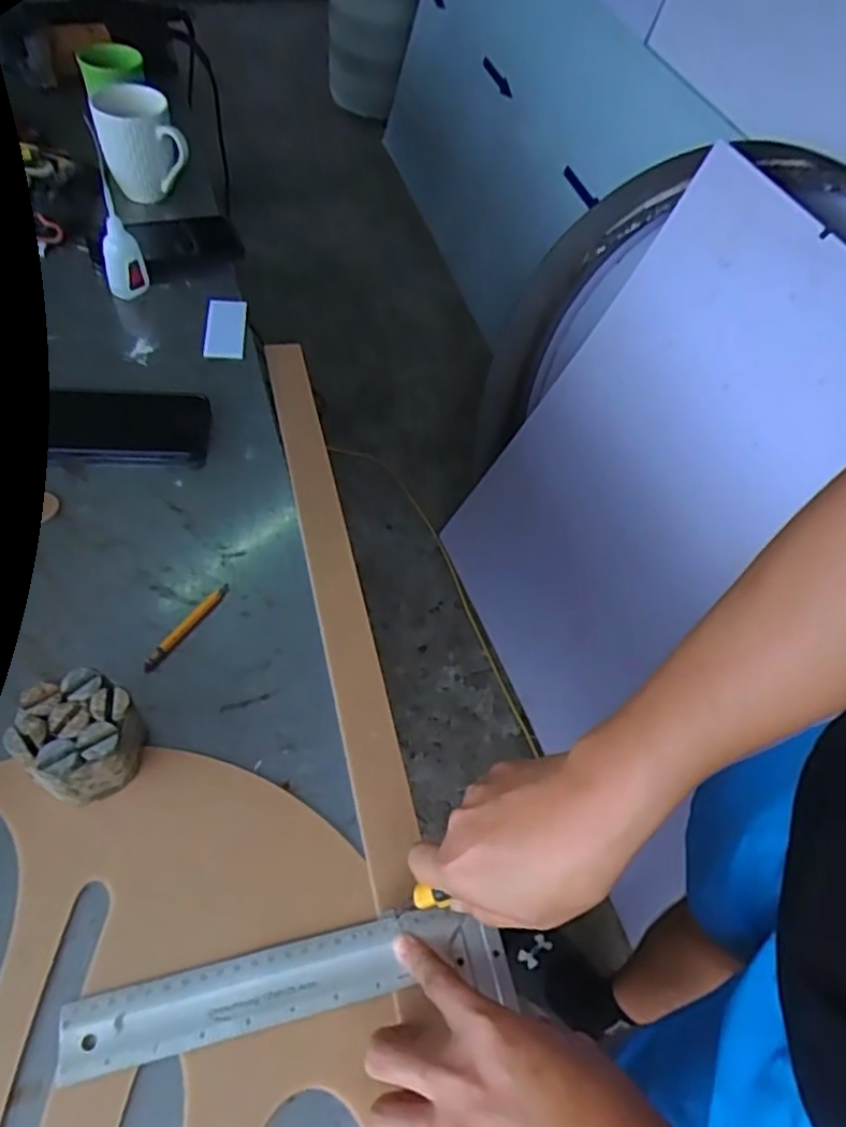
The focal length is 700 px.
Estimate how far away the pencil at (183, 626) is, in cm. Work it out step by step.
Edges: (144, 670), (228, 586)
True span across the view ≈ 9.3 cm
Span in the image = √((228 - 144)² + (670 - 586)²) = 119 px
Depth = focal length · true span / span in the image = 700 · 9.3 / 119 = 54.7 cm
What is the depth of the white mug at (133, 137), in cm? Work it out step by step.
Edges: (107, 85), (163, 201)
True span across the view ≈ 15.3 cm
Span in the image = √((163 - 107)² + (201 - 85)²) = 129 px
Depth = focal length · true span / span in the image = 700 · 15.3 / 129 = 83.0 cm
